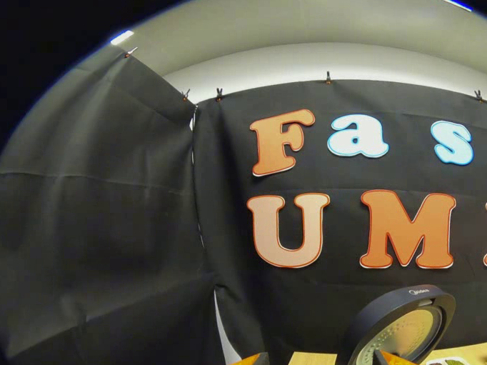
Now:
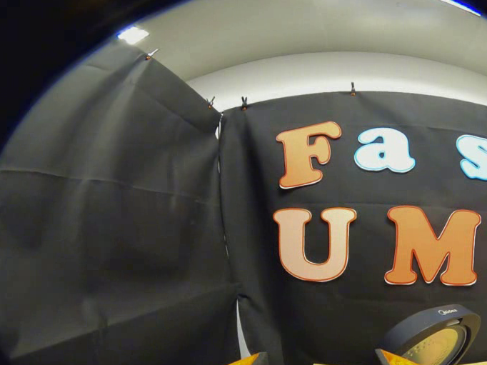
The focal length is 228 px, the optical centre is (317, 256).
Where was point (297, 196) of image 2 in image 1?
[270, 183]
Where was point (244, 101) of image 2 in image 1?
[219, 93]
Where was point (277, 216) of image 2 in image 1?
[251, 203]
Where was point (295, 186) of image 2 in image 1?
[269, 173]
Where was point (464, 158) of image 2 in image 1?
[439, 144]
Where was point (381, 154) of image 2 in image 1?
[354, 140]
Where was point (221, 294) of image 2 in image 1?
[197, 285]
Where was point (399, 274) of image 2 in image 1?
[374, 258]
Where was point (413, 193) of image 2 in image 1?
[387, 177]
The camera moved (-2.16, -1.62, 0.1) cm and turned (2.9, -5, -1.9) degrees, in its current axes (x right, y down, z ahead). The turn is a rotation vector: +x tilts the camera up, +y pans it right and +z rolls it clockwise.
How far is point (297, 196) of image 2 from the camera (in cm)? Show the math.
In image 1: (270, 183)
Lens distortion: too large to triangulate
Depth by eye ~ 87.6 cm
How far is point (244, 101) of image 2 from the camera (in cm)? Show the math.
In image 1: (219, 93)
Lens distortion: too large to triangulate
Depth by eye ~ 88.3 cm
